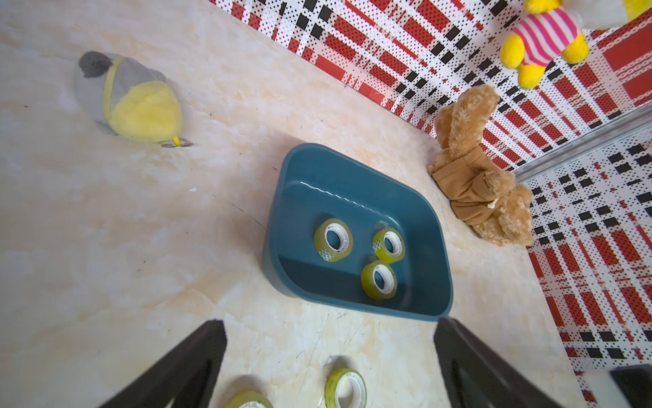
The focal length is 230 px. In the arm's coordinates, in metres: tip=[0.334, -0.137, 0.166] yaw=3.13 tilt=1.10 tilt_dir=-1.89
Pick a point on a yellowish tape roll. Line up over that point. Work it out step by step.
Yellowish tape roll: at (331, 254)
Going straight down, the gripper lands at: (241, 342)
Gap right in the picture ≈ 0.083 m
Gap up in the picture ≈ 0.086 m
Picture right, in the arm's axes = (cos(yaw), sin(yaw)) = (cos(3.13), sin(3.13)) = (-1.000, 0.012)
Picture up, in the arm's axes = (-sin(yaw), cos(yaw)) = (-0.012, -1.000)
Move = gap right × picture right + gap up × picture up = 0.083 × (-1.000, 0.012) + 0.086 × (-0.012, -1.000) = (-0.084, -0.085) m
Target = tip + move = (0.334, -0.137) + (-0.084, -0.085) = (0.250, -0.222) m
Distance to move = √((-0.084)² + (-0.085)²) = 0.120 m
Already lined up (within 0.02 m)? 0.120 ≥ 0.02, so no
